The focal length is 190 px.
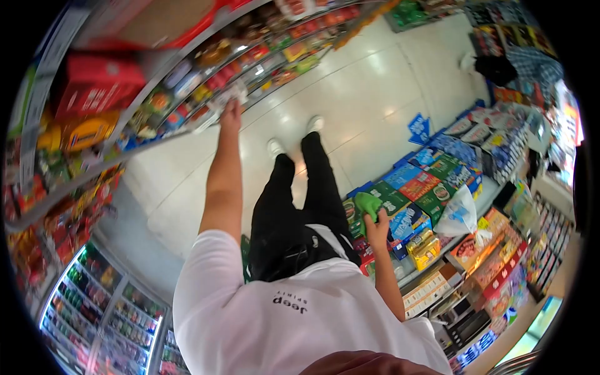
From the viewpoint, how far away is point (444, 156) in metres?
1.123

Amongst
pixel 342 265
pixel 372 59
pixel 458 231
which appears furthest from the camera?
pixel 372 59

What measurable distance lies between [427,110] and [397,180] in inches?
29.10

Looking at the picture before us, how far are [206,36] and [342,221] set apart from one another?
2.254 feet

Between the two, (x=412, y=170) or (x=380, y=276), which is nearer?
(x=380, y=276)

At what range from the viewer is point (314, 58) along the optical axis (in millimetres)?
969

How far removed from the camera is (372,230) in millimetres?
502

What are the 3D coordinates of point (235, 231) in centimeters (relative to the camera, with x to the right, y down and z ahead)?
(-10.8, 7.7, 33.4)

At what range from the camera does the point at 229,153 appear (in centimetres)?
44.2

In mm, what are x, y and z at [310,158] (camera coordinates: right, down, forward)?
(83, -164, 1009)

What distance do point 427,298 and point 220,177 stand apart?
1.117 metres

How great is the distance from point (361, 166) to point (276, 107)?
79.2cm

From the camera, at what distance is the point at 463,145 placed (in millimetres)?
1056

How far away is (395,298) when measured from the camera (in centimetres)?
40.0

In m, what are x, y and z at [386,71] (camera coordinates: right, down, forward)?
(0.685, -0.886, 1.125)

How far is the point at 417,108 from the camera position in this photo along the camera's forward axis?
4.236 ft

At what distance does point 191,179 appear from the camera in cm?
135.7

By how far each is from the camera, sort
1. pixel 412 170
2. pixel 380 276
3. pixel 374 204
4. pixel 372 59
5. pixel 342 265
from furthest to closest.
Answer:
1. pixel 412 170
2. pixel 372 59
3. pixel 374 204
4. pixel 380 276
5. pixel 342 265

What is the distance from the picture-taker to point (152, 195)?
120.5cm

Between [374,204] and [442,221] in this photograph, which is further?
[442,221]

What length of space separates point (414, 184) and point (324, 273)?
113.6cm

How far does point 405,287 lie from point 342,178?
95.5cm

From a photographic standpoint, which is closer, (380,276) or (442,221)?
(380,276)
